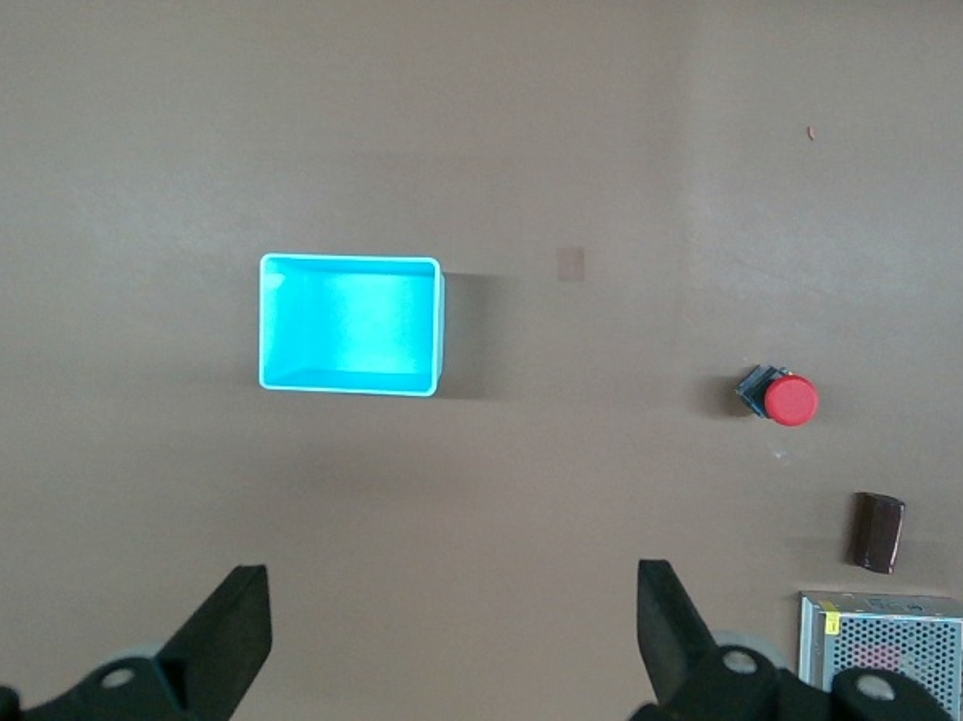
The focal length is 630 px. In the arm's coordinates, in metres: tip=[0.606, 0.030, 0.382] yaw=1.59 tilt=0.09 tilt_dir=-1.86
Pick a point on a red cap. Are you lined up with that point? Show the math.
Red cap: pixel (789, 399)
Where the gripper would land: (522, 385)
Error right in the image ≈ 0.202 m
Error up in the image ≈ -0.003 m
Image right, in the arm's axes = (cos(yaw), sin(yaw)) = (cos(1.59), sin(1.59)) = (-0.019, 1.000)
Image up, in the arm's axes = (-sin(yaw), cos(yaw)) = (-1.000, -0.019)
Move = error right × image right + error up × image up = 0.202 × (-0.019, 1.000) + (-0.003) × (-1.000, -0.019) = (-0.001, 0.202) m
Goal = tip + move = (0.606, 0.030) + (-0.001, 0.202) = (0.605, 0.232) m
Length of the move = √((-0.001)² + 0.202²) = 0.202 m
Lined up (within 0.02 m)? 0.202 ≥ 0.02, so no
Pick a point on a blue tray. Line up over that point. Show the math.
Blue tray: pixel (350, 325)
Where the gripper would land: (522, 385)
Error right in the image ≈ -0.154 m
Error up in the image ≈ 0.054 m
Image right, in the arm's axes = (cos(yaw), sin(yaw)) = (cos(1.59), sin(1.59)) = (-0.019, 1.000)
Image up, in the arm's axes = (-sin(yaw), cos(yaw)) = (-1.000, -0.019)
Move = error right × image right + error up × image up = -0.154 × (-0.019, 1.000) + 0.054 × (-1.000, -0.019) = (-0.051, -0.155) m
Goal = tip + move = (0.606, 0.030) + (-0.051, -0.155) = (0.555, -0.125) m
Length of the move = √((-0.051)² + (-0.155)²) = 0.163 m
Lined up already (within 0.02 m)? 0.163 ≥ 0.02, so no
